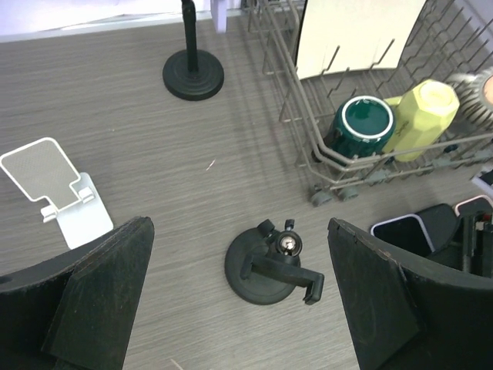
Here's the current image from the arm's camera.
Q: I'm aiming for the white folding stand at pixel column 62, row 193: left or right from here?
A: left
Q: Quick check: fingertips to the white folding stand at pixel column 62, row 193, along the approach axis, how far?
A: 0.164 m
